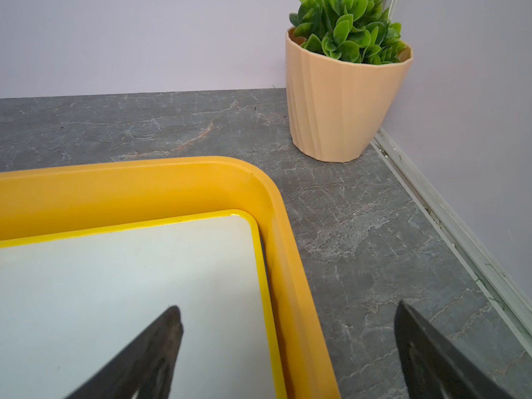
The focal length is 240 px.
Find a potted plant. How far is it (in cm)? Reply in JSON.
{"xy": [325, 69], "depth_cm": 23.0}
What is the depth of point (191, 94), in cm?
41.0
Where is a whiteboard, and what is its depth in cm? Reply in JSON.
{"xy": [43, 308], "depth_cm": 14.3}
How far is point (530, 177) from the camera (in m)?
0.242
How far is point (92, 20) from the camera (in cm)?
32.8
